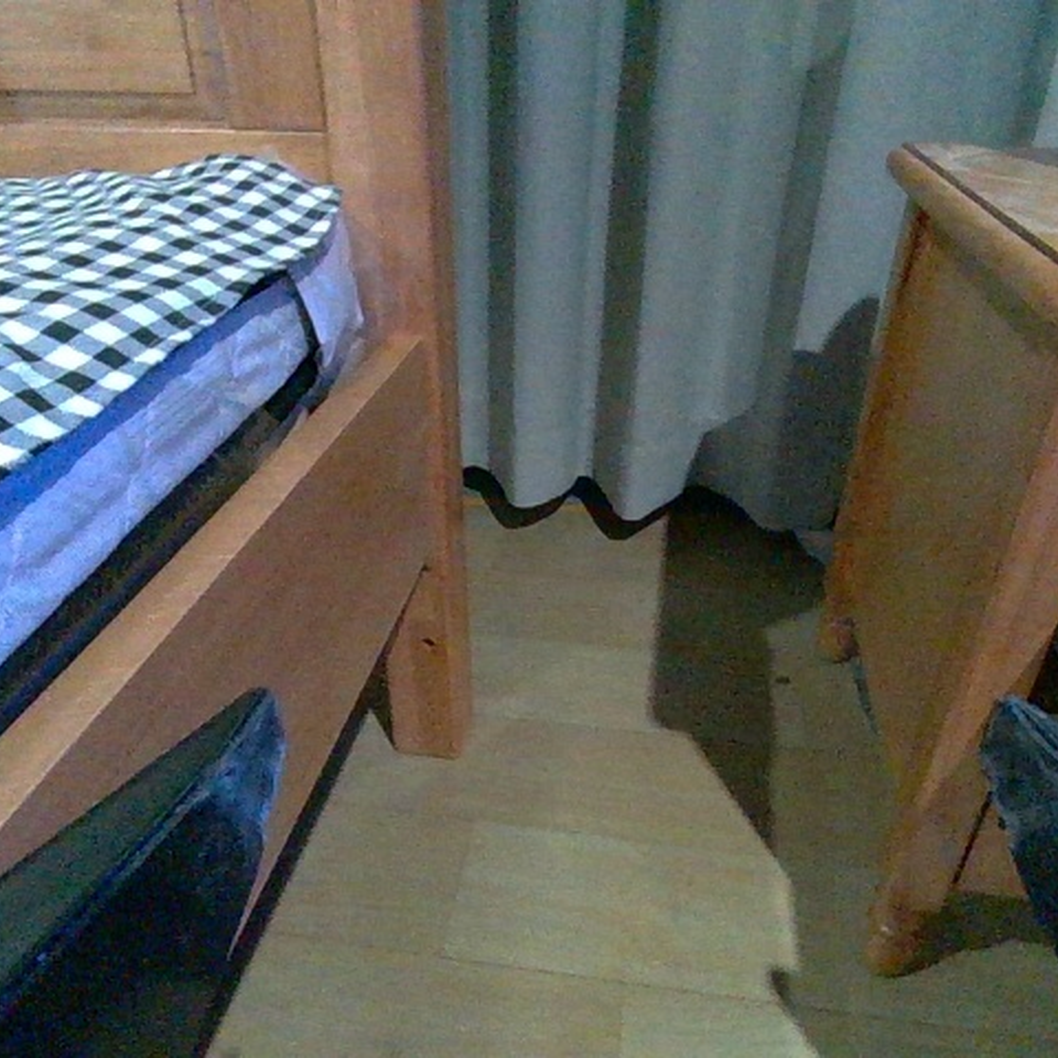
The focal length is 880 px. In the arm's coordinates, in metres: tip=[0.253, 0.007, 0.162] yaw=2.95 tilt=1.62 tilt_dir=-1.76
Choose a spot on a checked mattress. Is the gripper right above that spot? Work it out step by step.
Checked mattress: at (42, 331)
Going straight down, the gripper lands: below the image
Gap right in the image ≈ -0.181 m
Gap up in the image ≈ 0.214 m
Image right, in the arm's axes = (cos(yaw), sin(yaw)) = (cos(2.95), sin(2.95)) = (-0.982, 0.190)
Image up, in the arm's axes = (-sin(yaw), cos(yaw)) = (-0.190, -0.982)
Move = gap right * image right + gap up * image up = -0.181 * (-0.982, 0.190) + 0.214 * (-0.190, -0.982) = (0.137, -0.245) m
Goal = tip + move = (0.253, 0.007) + (0.137, -0.245) = (0.390, -0.238) m
Distance to move = sqrt(0.137^2 + (-0.245)^2) = 0.281 m
Lined up (within 0.02 m)? 0.281 >= 0.02, so no
